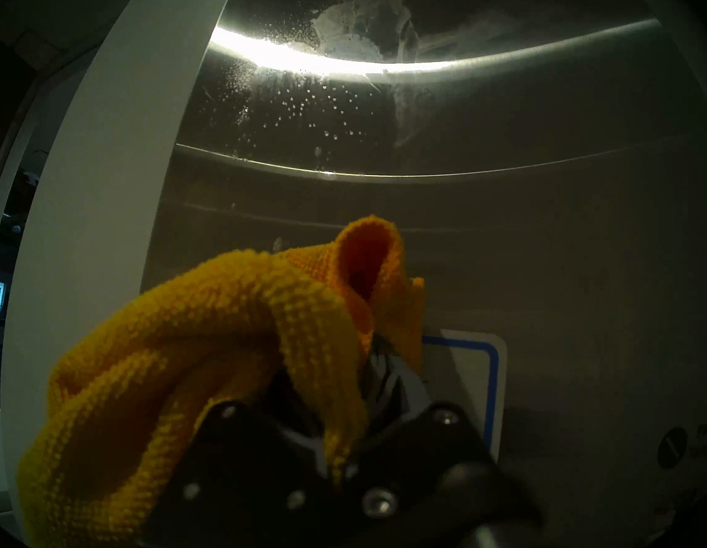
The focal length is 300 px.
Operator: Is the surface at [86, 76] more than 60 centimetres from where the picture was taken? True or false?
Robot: false
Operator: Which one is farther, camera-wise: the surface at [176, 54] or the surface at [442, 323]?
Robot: the surface at [176, 54]
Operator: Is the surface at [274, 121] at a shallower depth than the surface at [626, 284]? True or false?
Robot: false
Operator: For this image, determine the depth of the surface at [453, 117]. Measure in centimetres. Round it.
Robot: 12 centimetres
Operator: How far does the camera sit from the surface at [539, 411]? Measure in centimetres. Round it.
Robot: 9 centimetres
